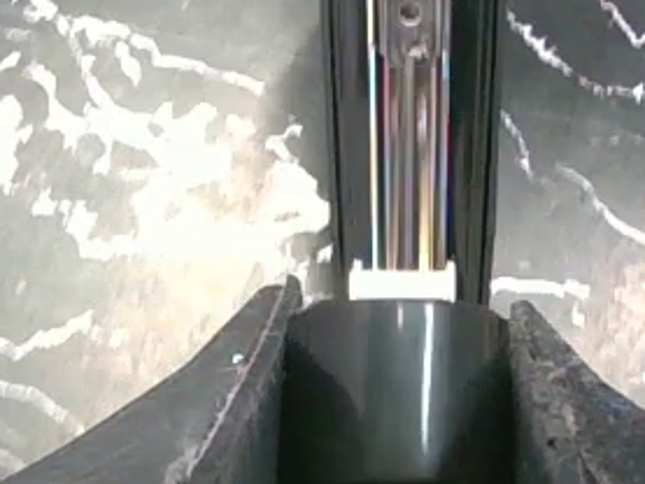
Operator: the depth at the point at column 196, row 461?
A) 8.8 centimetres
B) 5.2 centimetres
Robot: A
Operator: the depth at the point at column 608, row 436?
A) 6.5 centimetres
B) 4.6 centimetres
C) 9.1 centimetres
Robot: C
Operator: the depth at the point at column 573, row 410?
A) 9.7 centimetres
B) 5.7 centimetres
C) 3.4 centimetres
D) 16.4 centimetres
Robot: A
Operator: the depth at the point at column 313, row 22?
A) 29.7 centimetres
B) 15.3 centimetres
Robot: A
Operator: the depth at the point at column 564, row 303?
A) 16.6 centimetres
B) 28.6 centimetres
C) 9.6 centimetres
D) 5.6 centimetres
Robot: B
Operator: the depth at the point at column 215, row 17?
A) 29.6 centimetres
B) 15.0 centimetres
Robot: A
